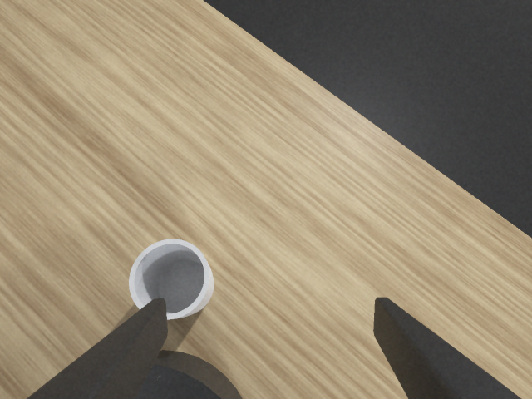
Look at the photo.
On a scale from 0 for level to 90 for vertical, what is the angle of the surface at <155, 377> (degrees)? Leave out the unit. 0
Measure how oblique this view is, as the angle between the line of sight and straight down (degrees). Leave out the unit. 20
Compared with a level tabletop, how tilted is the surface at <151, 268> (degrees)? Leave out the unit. 89
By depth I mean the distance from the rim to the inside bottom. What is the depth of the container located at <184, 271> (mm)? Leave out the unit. 40
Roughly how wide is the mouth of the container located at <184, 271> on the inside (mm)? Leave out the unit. 30
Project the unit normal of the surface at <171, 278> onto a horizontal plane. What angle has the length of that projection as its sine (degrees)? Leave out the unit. 0
